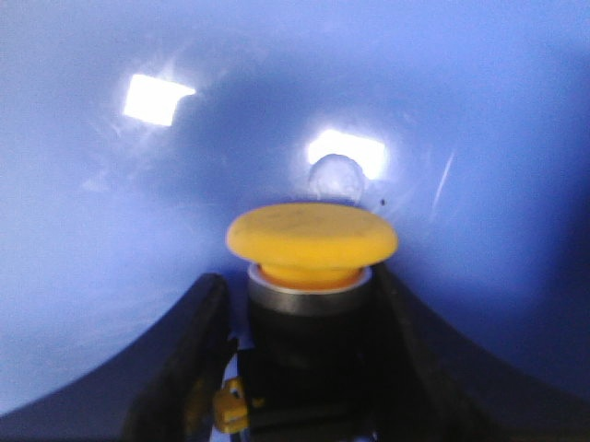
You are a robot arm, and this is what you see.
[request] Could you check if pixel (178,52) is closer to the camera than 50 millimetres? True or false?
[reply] false
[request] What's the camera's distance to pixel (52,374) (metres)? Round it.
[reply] It's roughly 0.12 metres from the lens.
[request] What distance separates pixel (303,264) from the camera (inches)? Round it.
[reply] 4 inches from the camera.
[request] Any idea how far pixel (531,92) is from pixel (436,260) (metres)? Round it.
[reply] 0.05 metres or so.
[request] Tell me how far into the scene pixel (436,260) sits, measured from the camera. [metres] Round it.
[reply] Depth: 0.13 metres.
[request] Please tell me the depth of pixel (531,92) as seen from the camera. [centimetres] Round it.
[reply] Maybe 12 centimetres.
